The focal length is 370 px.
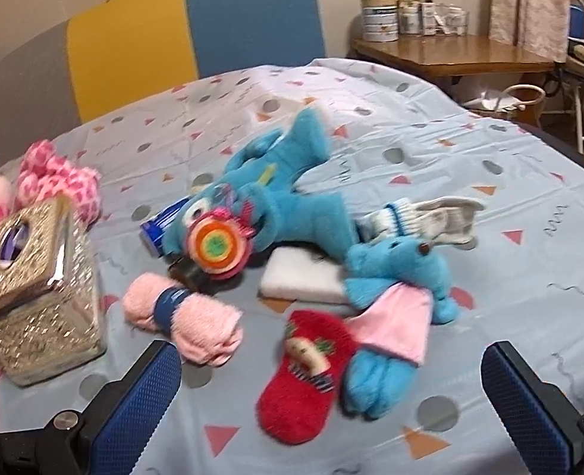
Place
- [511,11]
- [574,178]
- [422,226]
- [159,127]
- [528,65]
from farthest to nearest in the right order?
[511,11] > [528,65] > [159,127] > [574,178] > [422,226]

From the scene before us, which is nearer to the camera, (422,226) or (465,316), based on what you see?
(465,316)

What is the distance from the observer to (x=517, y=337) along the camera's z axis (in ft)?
0.810

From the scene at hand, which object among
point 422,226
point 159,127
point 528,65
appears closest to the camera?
point 422,226

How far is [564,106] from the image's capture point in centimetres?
135.7

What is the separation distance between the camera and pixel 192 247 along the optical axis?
32.9cm

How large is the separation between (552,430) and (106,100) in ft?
3.697

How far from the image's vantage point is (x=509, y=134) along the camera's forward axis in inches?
20.18

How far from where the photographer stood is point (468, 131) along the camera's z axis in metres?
0.530

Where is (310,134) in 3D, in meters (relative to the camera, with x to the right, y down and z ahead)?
(0.017, -0.105, 0.361)

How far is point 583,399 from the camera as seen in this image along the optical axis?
186 millimetres

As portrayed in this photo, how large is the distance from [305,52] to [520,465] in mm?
1052

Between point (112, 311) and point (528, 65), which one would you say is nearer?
point (112, 311)

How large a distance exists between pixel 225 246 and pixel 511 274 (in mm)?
271

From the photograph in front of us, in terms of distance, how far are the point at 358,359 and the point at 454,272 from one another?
0.145 metres

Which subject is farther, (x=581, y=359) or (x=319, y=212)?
(x=319, y=212)

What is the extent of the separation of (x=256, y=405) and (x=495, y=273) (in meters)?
0.244

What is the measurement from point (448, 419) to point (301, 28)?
1.028 metres

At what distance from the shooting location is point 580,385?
196 mm

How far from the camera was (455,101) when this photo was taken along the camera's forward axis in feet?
3.241

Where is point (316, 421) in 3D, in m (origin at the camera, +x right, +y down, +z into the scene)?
(0.013, 0.118, 0.212)

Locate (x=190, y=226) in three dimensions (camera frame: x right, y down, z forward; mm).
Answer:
(-103, -11, 357)

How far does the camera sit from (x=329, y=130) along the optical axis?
539 mm
